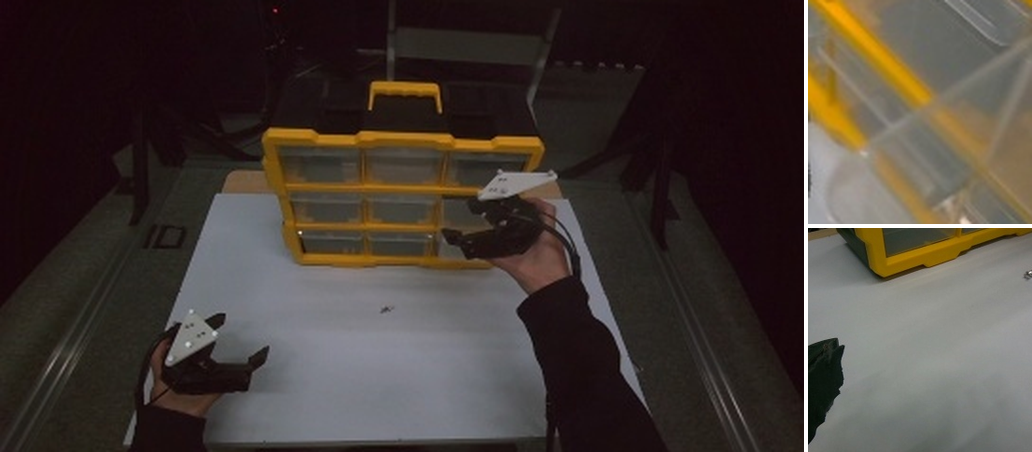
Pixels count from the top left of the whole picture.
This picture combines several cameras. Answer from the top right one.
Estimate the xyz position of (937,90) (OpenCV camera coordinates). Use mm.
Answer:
(8, -10, 223)

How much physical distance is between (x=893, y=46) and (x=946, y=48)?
0.131 ft

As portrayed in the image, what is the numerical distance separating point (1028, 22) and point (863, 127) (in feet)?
0.60

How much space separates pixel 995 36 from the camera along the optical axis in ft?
0.53

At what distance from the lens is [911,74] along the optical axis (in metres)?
0.23

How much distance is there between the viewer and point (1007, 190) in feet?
0.68

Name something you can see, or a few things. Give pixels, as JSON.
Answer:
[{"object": "clear drawer", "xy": [1009, 125]}]

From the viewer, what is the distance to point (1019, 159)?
0.19 meters

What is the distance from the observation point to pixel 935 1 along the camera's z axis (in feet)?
0.63

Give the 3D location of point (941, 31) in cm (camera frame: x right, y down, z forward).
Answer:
(0.9, -3.4, 19.9)

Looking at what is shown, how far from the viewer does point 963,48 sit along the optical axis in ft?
0.64

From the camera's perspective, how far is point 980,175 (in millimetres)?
214

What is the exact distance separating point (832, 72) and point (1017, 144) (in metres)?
0.15

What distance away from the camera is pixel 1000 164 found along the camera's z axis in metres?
0.20
